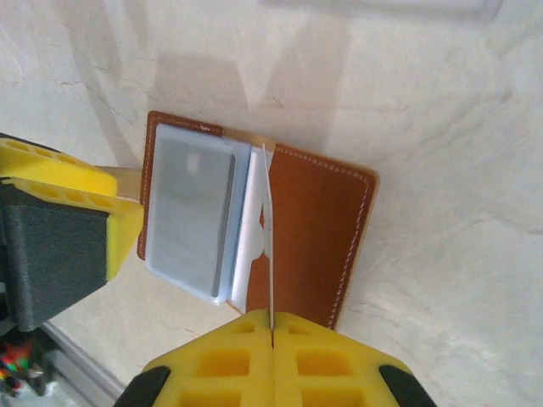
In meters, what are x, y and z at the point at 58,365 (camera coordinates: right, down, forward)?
(-0.213, 0.163, 0.336)

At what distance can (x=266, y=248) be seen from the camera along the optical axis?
0.577 feet

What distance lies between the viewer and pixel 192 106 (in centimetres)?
20.0

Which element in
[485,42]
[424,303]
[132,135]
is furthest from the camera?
[132,135]

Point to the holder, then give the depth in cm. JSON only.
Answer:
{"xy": [314, 229], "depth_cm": 16.4}

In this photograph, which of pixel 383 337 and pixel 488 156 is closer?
pixel 488 156

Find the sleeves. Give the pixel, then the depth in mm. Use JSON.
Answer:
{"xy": [191, 212], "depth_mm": 192}

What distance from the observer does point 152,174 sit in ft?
0.708

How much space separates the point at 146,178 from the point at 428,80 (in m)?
0.174

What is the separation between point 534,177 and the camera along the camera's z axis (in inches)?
4.97

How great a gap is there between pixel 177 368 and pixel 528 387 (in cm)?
15.4

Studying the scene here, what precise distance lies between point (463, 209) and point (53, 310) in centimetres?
17.8

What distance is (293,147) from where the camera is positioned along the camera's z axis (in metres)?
0.168

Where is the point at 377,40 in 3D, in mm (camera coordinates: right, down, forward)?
(48, -72, 145)

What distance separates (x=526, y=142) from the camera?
0.412ft

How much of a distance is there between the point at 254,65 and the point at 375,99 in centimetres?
6.7

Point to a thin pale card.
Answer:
(269, 220)

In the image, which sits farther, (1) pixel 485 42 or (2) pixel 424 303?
(2) pixel 424 303

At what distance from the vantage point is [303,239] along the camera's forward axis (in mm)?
168

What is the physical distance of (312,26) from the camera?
6.21 inches
